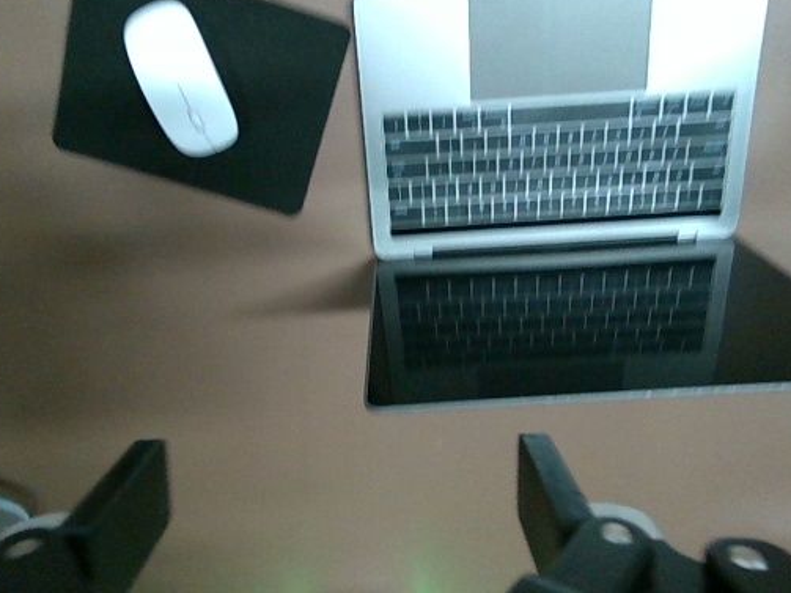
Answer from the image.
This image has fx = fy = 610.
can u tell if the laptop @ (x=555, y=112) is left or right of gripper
right

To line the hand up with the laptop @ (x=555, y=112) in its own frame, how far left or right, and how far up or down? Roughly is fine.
right by 14 centimeters and up by 12 centimeters

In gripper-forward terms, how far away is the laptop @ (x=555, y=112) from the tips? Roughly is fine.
~32 centimeters

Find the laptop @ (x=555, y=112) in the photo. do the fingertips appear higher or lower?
lower

